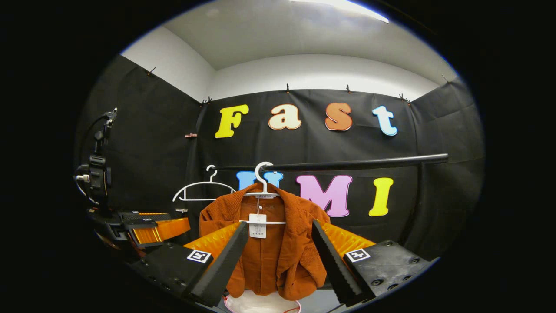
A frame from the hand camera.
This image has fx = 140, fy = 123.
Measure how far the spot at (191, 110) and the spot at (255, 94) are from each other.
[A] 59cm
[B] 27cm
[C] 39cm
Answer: A
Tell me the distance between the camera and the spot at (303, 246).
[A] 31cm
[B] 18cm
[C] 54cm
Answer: A
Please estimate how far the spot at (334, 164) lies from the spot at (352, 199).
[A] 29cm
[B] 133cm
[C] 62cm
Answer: C
